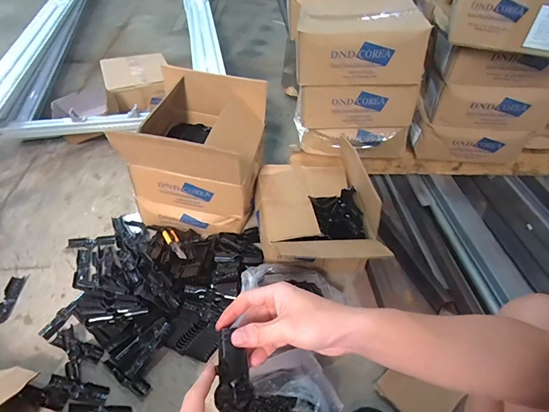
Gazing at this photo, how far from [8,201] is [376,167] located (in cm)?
121.1

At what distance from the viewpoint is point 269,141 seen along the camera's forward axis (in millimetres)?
1429

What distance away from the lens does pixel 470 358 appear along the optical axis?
37.1 cm

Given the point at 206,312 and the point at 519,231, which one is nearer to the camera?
the point at 206,312

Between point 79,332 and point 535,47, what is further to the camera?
point 79,332

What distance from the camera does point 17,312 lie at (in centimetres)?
86.8

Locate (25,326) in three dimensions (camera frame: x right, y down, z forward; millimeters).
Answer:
(-595, 288, 844)

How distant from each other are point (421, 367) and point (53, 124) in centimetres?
131.3

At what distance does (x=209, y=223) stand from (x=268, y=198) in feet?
0.601

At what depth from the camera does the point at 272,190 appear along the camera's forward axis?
1041mm

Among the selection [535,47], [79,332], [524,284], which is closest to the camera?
[535,47]

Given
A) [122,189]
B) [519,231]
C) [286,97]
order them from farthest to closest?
[286,97], [122,189], [519,231]

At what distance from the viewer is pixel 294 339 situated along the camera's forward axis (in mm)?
366

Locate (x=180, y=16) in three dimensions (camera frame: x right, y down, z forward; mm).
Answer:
(-576, -1162, 2132)

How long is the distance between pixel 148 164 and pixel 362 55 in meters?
0.577

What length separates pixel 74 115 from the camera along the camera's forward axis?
1.182 meters

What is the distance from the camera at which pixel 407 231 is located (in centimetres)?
104.8

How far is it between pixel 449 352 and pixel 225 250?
0.691 meters

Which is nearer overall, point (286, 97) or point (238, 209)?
point (238, 209)

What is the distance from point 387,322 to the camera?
369 millimetres

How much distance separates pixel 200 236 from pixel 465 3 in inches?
34.97

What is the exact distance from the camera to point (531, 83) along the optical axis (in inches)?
34.55

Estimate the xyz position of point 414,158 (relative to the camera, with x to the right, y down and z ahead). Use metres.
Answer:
(0.443, -0.152, 1.108)
